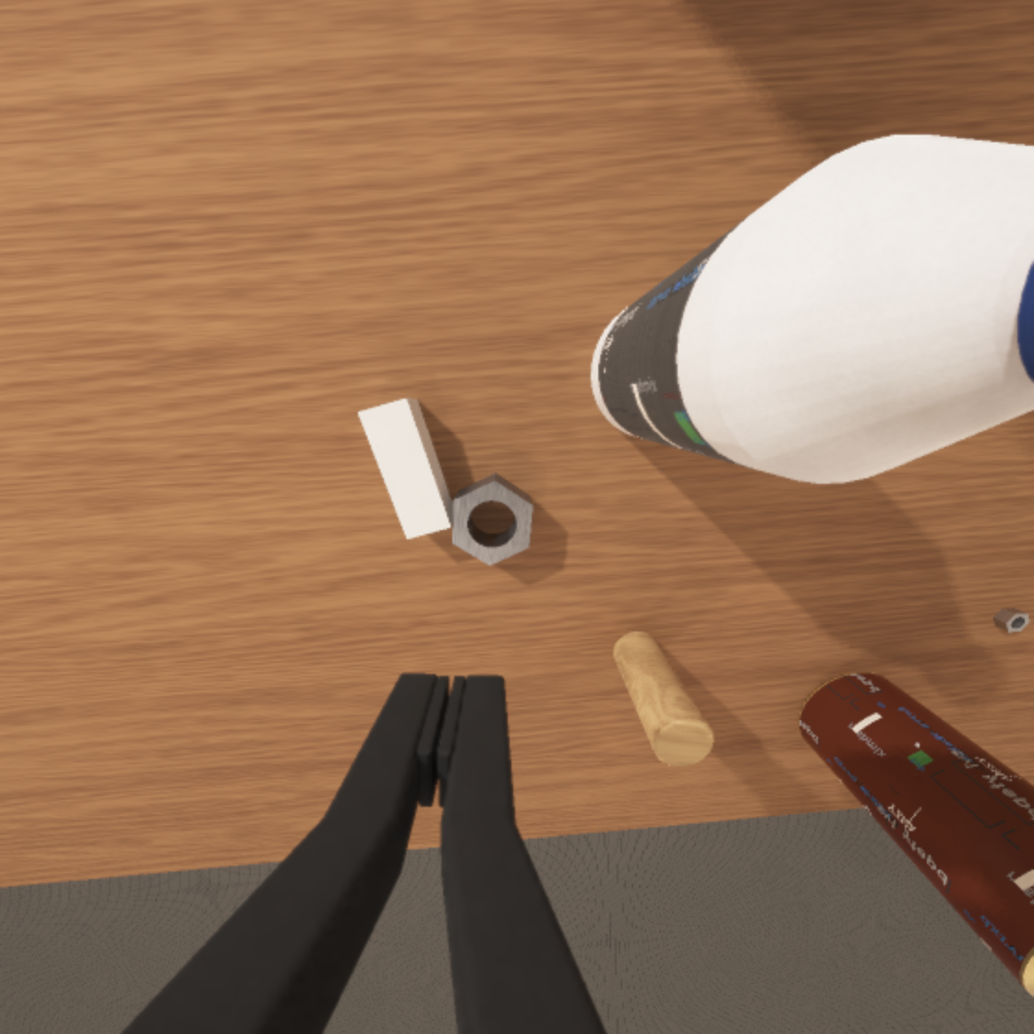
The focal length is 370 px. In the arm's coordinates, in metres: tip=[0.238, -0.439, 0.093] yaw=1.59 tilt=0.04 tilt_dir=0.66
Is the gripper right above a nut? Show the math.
Nut: at (492, 541)
Spot straight below the gripper: (485, 508)
Gap right in the picture ~ 0.005 m
Gap up in the picture ~ -0.014 m
Picture right, in the arm's axes = (cos(yaw), sin(yaw)) = (cos(1.59), sin(1.59)) = (-0.019, 1.000)
Picture up, in the arm's axes = (-sin(yaw), cos(yaw)) = (-1.000, -0.019)
Move = gap right * picture right + gap up * picture up = 0.005 * (-0.019, 1.000) + (-0.014) * (-1.000, -0.019) = (0.014, 0.005) m
New position = tip + move = (0.238, -0.439) + (0.014, 0.005) = (0.252, -0.434) m
Length of the move = sqrt(0.014**2 + 0.005**2) = 0.015 m
Lined up (within 0.02 m)? 0.015 < 0.02, so yes
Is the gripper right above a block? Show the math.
Block: at (408, 466)
Spot straight below the gripper: (485, 508)
Gap right in the picture ~ -0.035 m
Gap up in the picture ~ 0.026 m
Picture right, in the arm's axes = (cos(yaw), sin(yaw)) = (cos(1.59), sin(1.59)) = (-0.019, 1.000)
Picture up, in the arm's axes = (-sin(yaw), cos(yaw)) = (-1.000, -0.019)
Move = gap right * picture right + gap up * picture up = -0.035 * (-0.019, 1.000) + 0.026 * (-1.000, -0.019) = (-0.025, -0.035) m
New position = tip + move = (0.238, -0.439) + (-0.025, -0.035) = (0.213, -0.474) m
Length of the move = sqrt((-0.025)**2 + (-0.035)**2) = 0.043 m
Lined up (within 0.02 m)? 0.043 >= 0.02, so no
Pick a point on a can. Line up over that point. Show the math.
Can: at (935, 804)
Spot straight below the gripper: (485, 508)
Gap right in the picture ~ 0.216 m
Gap up in the picture ~ -0.117 m
Picture right, in the arm's axes = (cos(yaw), sin(yaw)) = (cos(1.59), sin(1.59)) = (-0.019, 1.000)
Picture up, in the arm's axes = (-sin(yaw), cos(yaw)) = (-1.000, -0.019)
Move = gap right * picture right + gap up * picture up = 0.216 * (-0.019, 1.000) + (-0.117) * (-1.000, -0.019) = (0.113, 0.218) m
New position = tip + move = (0.238, -0.439) + (0.113, 0.218) = (0.351, -0.221) m
Length of the move = sqrt(0.113**2 + 0.218**2) = 0.246 m
Lined up already (within 0.02 m)? 0.246 >= 0.02, so no
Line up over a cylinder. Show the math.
Cylinder: at (661, 702)
Spot straight below the gripper: (485, 508)
Gap right in the picture ~ 0.088 m
Gap up in the picture ~ -0.078 m
Picture right, in the arm's axes = (cos(yaw), sin(yaw)) = (cos(1.59), sin(1.59)) = (-0.019, 1.000)
Picture up, in the arm's axes = (-sin(yaw), cos(yaw)) = (-1.000, -0.019)
Move = gap right * picture right + gap up * picture up = 0.088 * (-0.019, 1.000) + (-0.078) * (-1.000, -0.019) = (0.076, 0.089) m
New position = tip + move = (0.238, -0.439) + (0.076, 0.089) = (0.314, -0.350) m
Length of the move = sqrt(0.076**2 + 0.089**2) = 0.117 m
Lined up already (within 0.02 m)? 0.117 >= 0.02, so no
